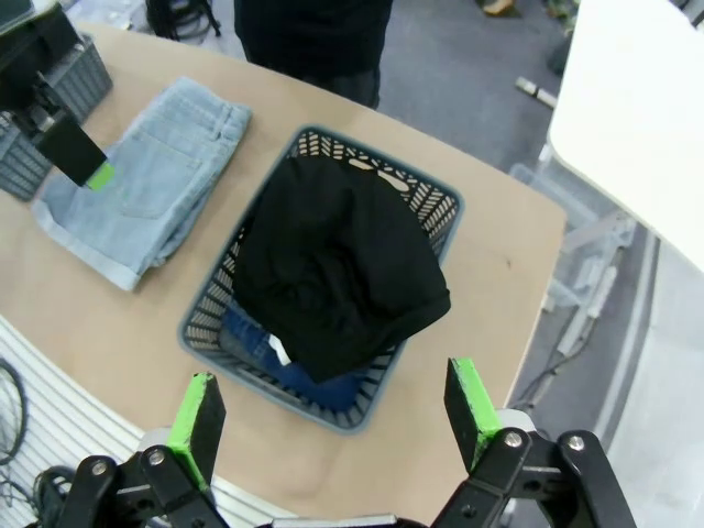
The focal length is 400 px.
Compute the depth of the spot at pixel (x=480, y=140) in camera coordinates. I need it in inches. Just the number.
65.3

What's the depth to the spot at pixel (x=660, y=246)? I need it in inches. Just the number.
62.4

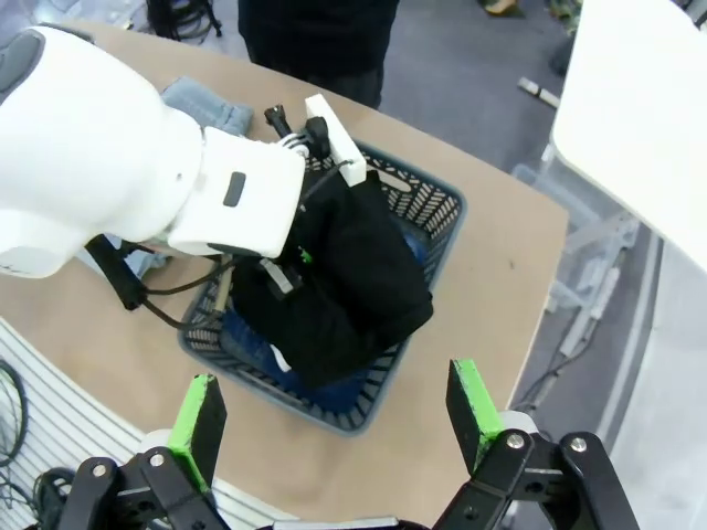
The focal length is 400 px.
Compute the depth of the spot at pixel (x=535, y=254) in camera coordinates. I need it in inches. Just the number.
22.8

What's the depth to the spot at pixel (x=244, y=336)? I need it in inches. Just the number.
19.9

